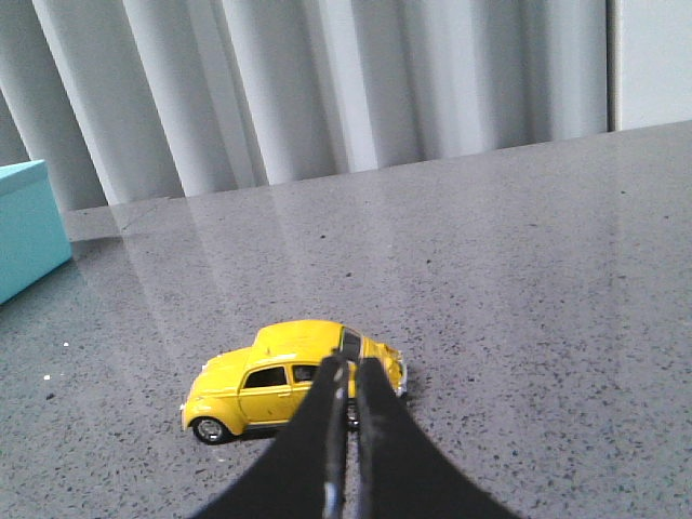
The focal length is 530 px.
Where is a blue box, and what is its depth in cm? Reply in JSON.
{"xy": [35, 243], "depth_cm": 50.5}
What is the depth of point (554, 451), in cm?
20.9
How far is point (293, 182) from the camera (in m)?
0.677
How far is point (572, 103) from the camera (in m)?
0.597
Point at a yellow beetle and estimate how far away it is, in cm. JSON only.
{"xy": [251, 388], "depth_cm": 24.0}
